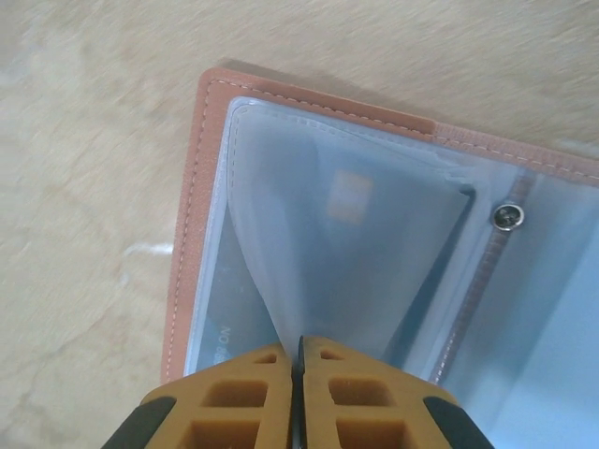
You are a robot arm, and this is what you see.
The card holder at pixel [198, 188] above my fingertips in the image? Yes.
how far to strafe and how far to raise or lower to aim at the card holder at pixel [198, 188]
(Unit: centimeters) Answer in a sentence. The move is 2.9 cm to the left and 3.4 cm up.
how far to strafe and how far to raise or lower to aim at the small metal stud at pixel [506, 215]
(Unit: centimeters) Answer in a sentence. The move is 4.9 cm to the right and 3.4 cm up.
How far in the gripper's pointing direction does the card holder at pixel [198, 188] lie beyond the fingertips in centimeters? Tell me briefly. 2.8 cm more.
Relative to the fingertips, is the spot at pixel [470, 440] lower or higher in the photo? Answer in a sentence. In the photo, the spot at pixel [470, 440] appears lower than the fingertips.
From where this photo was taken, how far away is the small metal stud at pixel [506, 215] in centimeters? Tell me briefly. Estimated at 8.8 cm.
